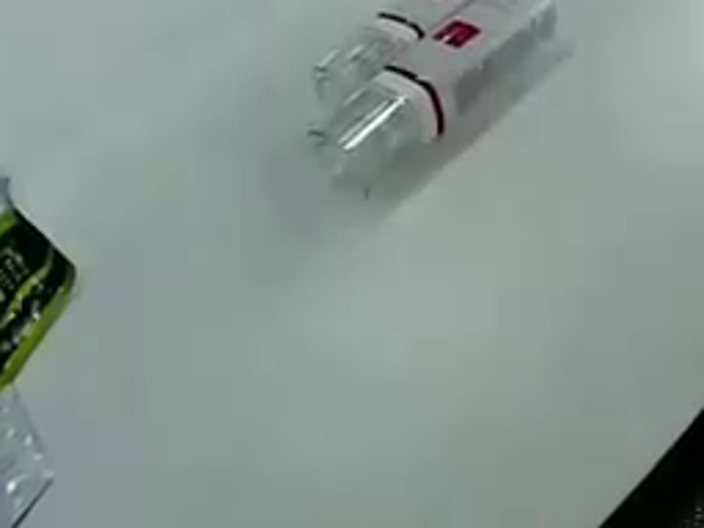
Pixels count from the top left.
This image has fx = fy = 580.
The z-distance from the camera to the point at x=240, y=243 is 8.7 inches.
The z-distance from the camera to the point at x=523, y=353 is 6.6 inches.
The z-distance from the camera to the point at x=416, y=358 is 7.0 inches.
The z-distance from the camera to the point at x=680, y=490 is 5.3 inches.
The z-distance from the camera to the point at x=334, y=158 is 8.2 inches.
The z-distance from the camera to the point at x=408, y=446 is 6.4 inches.
